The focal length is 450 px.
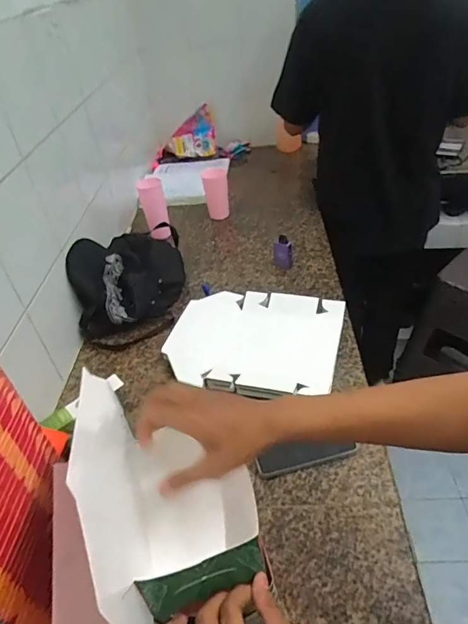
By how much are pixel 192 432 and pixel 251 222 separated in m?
1.033

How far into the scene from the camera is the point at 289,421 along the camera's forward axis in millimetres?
440

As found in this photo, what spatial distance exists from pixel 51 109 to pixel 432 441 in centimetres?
112.9

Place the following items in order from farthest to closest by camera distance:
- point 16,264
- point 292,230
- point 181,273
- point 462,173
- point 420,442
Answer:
point 462,173 > point 292,230 > point 181,273 > point 16,264 > point 420,442

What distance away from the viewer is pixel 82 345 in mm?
1013

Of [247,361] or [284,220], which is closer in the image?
[247,361]

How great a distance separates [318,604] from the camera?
576 mm

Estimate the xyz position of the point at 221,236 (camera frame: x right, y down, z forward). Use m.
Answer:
(-0.037, -0.230, 1.359)

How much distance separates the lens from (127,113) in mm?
1884

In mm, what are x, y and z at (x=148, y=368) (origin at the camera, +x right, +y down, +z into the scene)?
(-181, 119, 943)

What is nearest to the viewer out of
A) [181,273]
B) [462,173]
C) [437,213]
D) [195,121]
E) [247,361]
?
[247,361]

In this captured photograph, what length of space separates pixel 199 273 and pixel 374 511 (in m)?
0.737

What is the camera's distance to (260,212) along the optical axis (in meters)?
1.448

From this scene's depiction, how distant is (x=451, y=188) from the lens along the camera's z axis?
5.089 feet

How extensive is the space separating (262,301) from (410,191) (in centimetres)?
88.0

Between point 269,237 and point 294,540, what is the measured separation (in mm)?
837

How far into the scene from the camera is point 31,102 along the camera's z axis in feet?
3.561

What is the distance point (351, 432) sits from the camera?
0.426 m

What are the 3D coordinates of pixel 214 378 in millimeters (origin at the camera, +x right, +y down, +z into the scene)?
(-39, 129, 865)

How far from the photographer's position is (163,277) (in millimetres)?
1088

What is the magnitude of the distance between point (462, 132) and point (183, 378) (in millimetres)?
1364

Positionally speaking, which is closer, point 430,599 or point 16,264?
point 16,264

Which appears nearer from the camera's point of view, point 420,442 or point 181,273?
point 420,442
